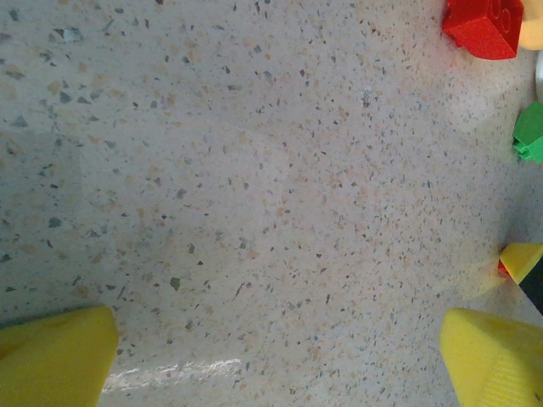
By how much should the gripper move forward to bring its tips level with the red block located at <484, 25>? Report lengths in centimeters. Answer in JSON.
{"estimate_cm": 13.3}

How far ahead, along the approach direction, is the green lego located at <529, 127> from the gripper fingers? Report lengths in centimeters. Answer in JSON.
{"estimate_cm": 19.3}

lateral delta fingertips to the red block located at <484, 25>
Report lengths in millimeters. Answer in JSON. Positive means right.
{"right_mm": 110}

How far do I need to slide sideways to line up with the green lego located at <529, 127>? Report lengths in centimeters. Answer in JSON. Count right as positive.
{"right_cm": 19.9}

